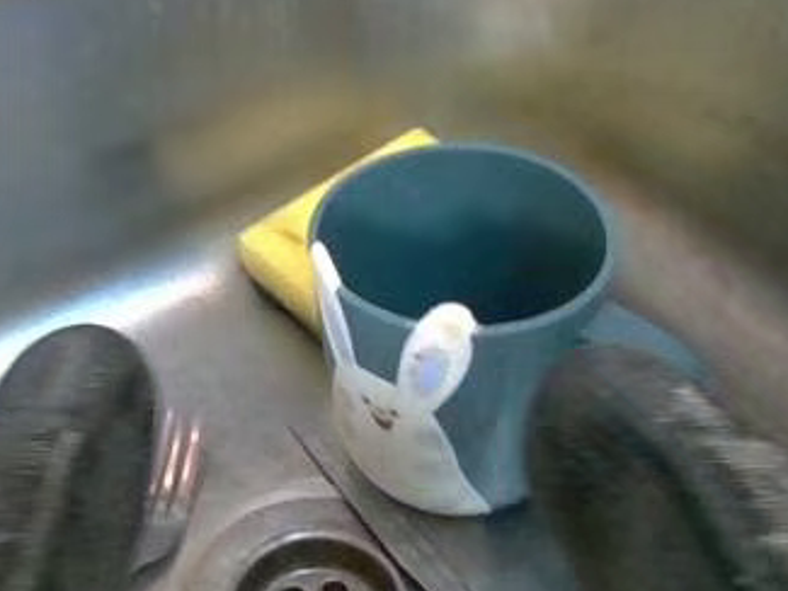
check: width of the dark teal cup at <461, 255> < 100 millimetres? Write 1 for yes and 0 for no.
1
